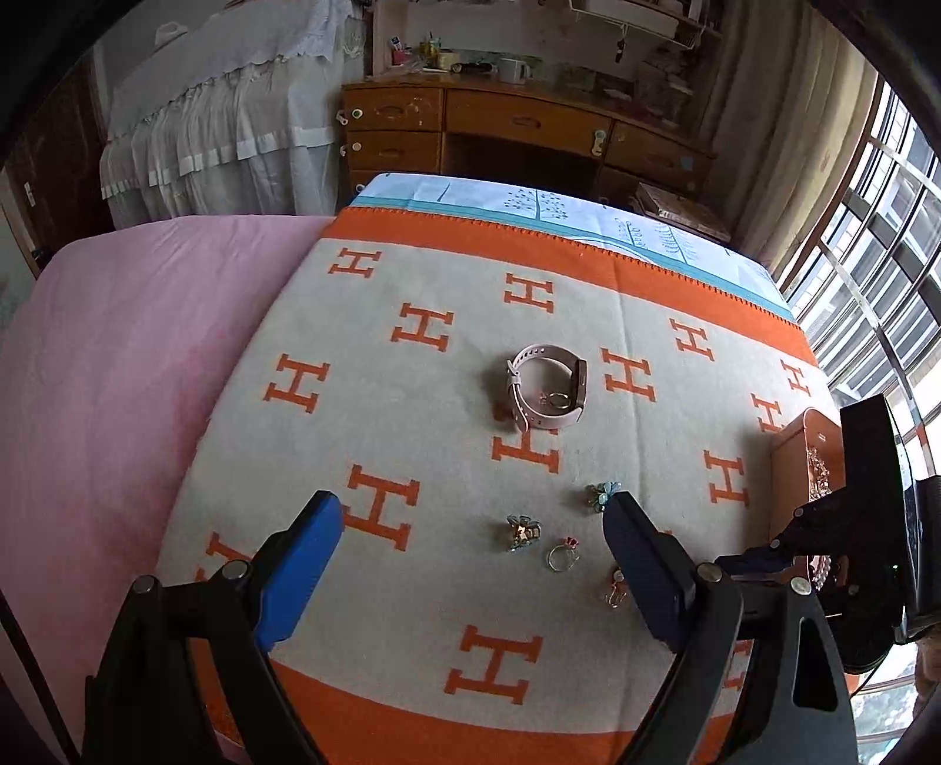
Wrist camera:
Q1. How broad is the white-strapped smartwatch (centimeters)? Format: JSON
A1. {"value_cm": 5.4}

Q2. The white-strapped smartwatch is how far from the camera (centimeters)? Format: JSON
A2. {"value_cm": 25.3}

